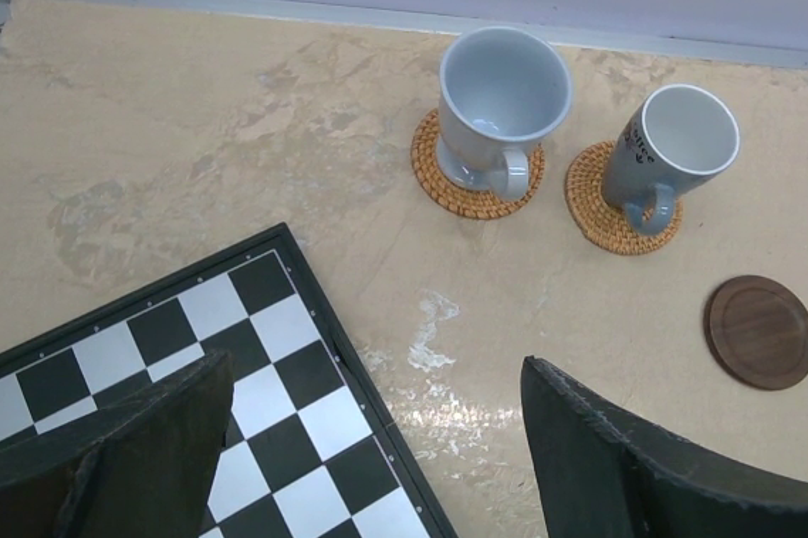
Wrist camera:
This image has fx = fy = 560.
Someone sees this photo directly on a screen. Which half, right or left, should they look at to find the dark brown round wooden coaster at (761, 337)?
right
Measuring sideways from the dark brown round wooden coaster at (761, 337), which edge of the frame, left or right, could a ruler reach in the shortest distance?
right
